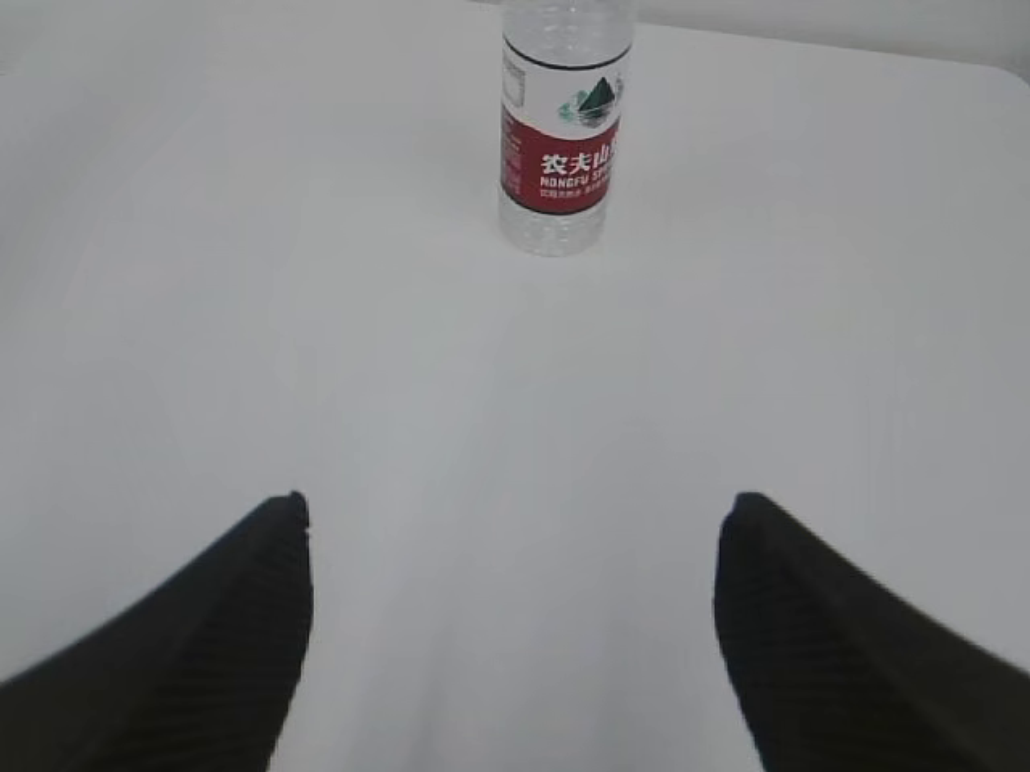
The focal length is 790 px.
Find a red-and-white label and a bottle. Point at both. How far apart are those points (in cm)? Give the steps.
Red-and-white label: at (564, 111), depth ≈ 38.0 cm
Bottle: at (567, 47), depth ≈ 35.6 cm
Offset across the image ≈ 2.1 cm
Depth offset = 38.0 − 35.6 = 2.4 cm
Straight-line distance = √(offset across the image² + depth offset²) = √(2.1² + 2.4²) = 3.2 cm
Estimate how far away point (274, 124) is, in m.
0.523
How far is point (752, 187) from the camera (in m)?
0.505
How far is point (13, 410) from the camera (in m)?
0.384
